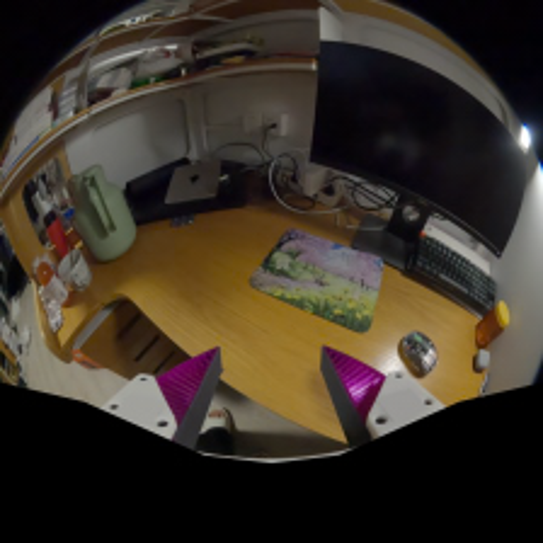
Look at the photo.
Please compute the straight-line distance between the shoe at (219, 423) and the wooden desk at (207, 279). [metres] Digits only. 0.770
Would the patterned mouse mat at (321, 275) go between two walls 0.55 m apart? yep
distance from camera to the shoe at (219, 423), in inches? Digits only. 30.5
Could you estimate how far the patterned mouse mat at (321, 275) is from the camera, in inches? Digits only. 18.1
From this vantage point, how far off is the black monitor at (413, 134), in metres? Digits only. 0.273
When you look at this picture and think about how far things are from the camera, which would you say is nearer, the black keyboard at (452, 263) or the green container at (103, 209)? green container
